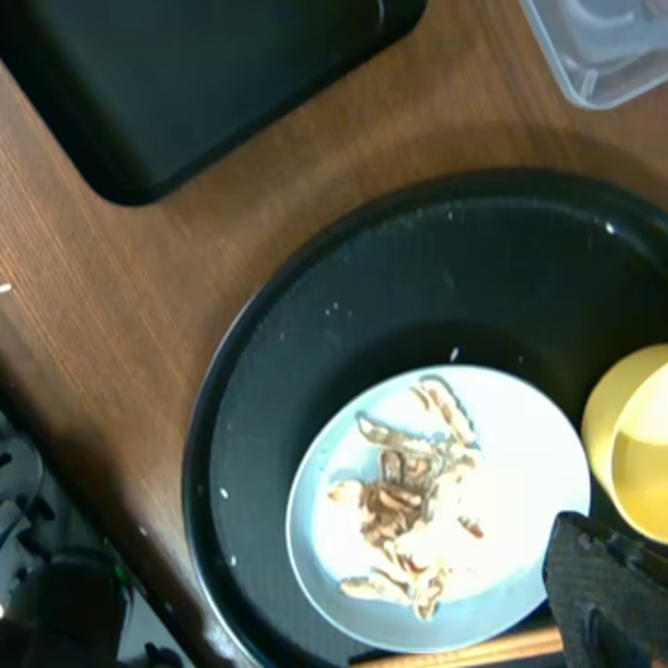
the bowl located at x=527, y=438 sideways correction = Right: 16.5 centimetres.
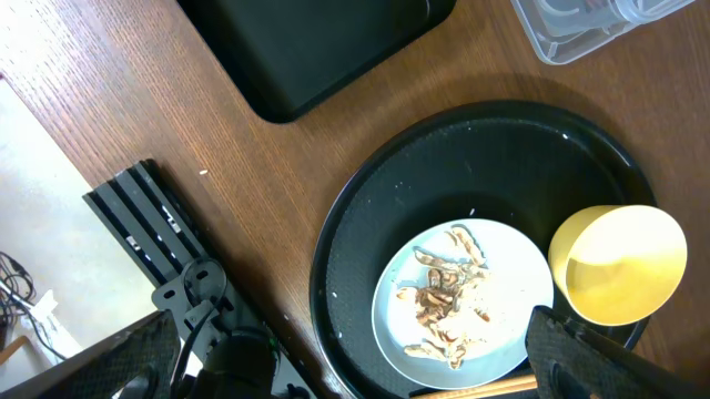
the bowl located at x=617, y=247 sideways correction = Right: 27.0 centimetres.
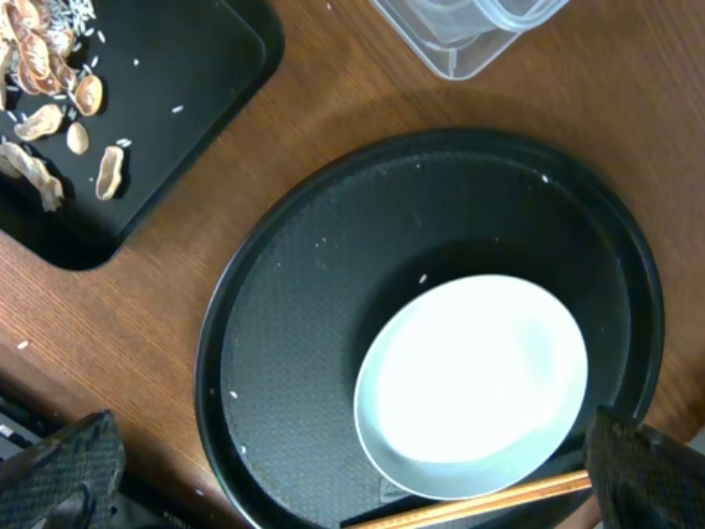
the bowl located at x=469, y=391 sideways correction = Right: 8.8 centimetres.
